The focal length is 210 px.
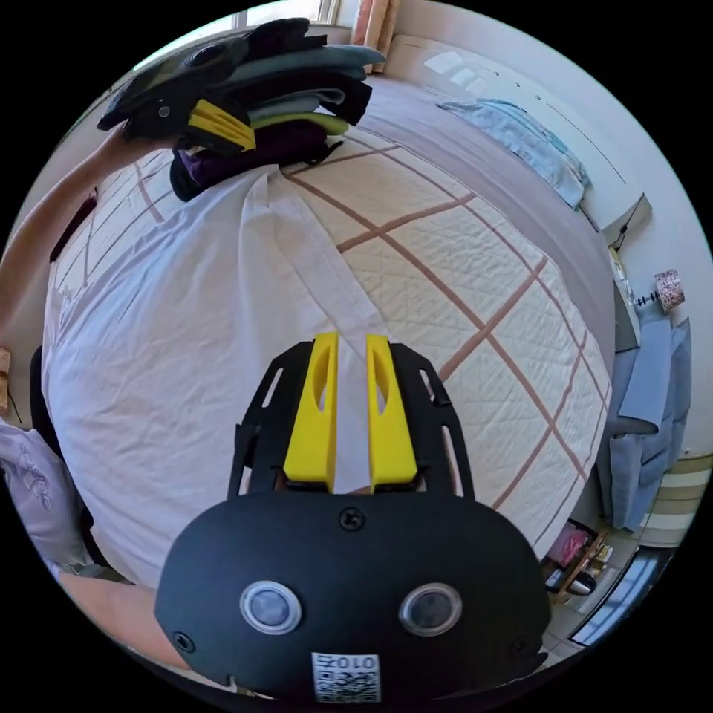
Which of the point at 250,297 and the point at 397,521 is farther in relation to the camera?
the point at 250,297

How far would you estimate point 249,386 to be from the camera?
0.599 ft

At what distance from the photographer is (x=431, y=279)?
0.762 feet

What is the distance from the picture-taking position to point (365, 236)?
0.231 m

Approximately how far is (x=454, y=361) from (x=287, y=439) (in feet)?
0.652

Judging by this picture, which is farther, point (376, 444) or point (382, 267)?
point (382, 267)

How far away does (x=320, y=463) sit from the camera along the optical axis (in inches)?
2.43

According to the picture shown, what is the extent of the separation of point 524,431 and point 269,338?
0.325 m

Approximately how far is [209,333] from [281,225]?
0.512 feet

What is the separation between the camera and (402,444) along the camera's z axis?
0.221ft

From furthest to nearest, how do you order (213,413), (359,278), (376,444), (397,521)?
1. (359,278)
2. (213,413)
3. (376,444)
4. (397,521)

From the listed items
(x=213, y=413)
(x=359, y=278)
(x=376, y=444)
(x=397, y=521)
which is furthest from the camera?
(x=359, y=278)

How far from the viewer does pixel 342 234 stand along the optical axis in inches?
8.94

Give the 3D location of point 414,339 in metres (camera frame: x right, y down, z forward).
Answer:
(0.059, -0.024, 0.214)

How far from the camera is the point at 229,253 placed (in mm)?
202

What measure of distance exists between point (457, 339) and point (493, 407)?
0.299ft

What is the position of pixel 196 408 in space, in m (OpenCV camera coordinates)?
(-0.162, 0.046, 0.170)

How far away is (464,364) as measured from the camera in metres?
0.216

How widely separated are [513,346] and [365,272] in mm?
215

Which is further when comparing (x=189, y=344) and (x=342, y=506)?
(x=189, y=344)

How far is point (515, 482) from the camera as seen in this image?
0.198 metres

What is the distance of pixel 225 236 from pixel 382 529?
1.028 ft

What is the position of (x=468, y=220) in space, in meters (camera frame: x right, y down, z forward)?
(0.183, -0.234, 0.268)
